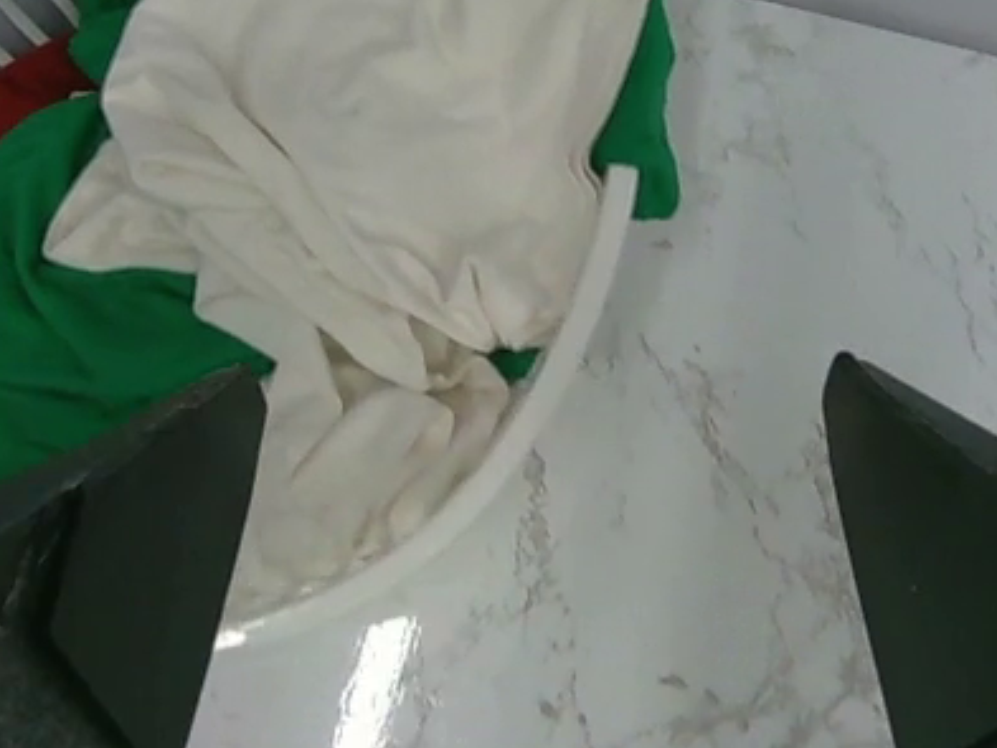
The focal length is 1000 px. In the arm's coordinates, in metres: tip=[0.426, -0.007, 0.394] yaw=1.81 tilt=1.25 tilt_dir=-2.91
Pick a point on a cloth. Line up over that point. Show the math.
Cloth: at (41, 77)
Where the gripper would land: (531, 571)
Gap right in the image: about -0.245 m
Gap up in the image: about 0.229 m
Image right, in the arm's axes = (cos(yaw), sin(yaw)) = (cos(1.81), sin(1.81)) = (-0.237, 0.972)
Image up, in the arm's axes = (-sin(yaw), cos(yaw)) = (-0.972, -0.237)
Move = gap right * image right + gap up * image up = -0.245 * (-0.237, 0.972) + 0.229 * (-0.972, -0.237) = (-0.165, -0.292) m
Target = tip + move = (0.426, -0.007) + (-0.165, -0.292) = (0.261, -0.299) m
Distance to move = sqrt((-0.165)^2 + (-0.292)^2) = 0.335 m
Lined up before moving (within 0.02 m)? 0.335 >= 0.02, so no
